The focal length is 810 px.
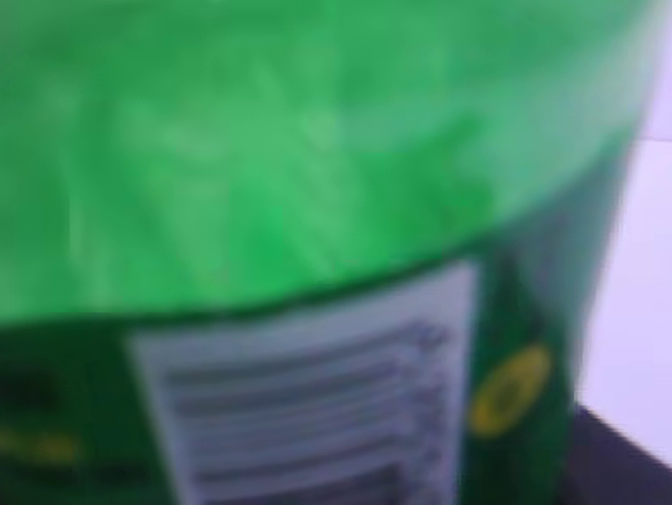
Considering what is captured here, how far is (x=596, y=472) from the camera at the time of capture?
80 mm

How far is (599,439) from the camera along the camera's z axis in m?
0.086

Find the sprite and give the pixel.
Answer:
[249, 166]

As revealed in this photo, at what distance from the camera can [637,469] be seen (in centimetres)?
8.1

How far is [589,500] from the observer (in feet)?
0.245

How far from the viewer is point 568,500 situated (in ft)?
0.245
